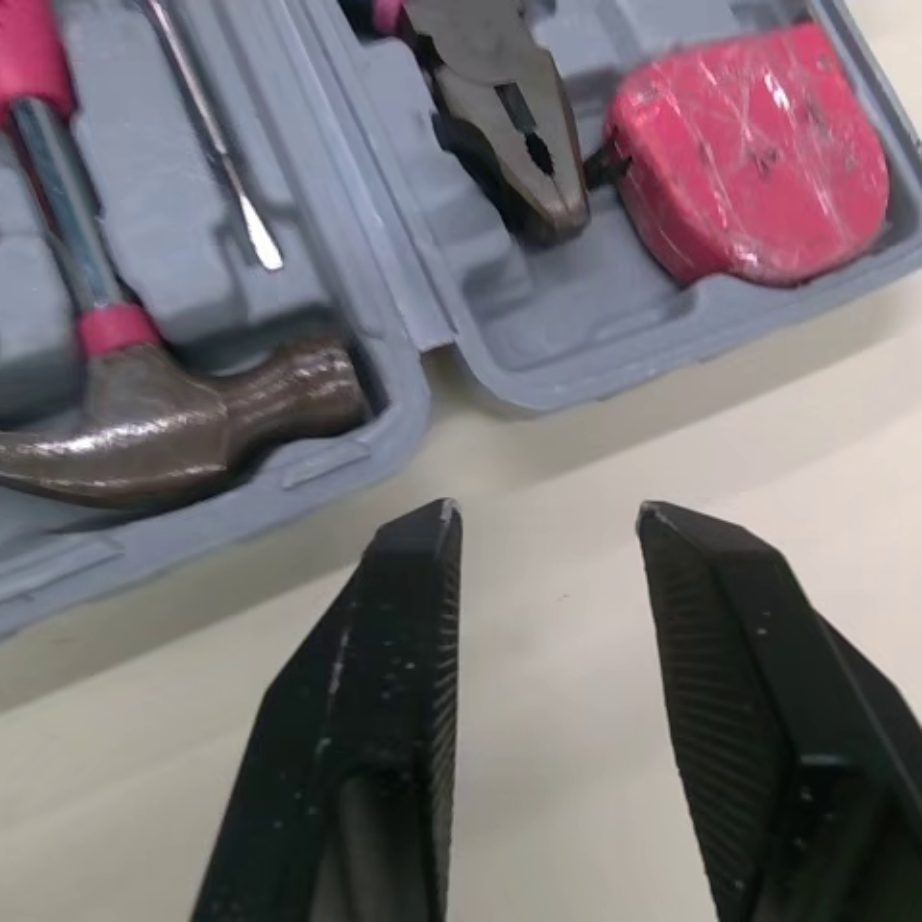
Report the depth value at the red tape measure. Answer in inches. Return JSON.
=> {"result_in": 6.2}
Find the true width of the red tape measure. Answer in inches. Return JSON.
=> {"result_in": 2.4}
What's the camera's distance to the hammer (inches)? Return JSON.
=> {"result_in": 4.8}
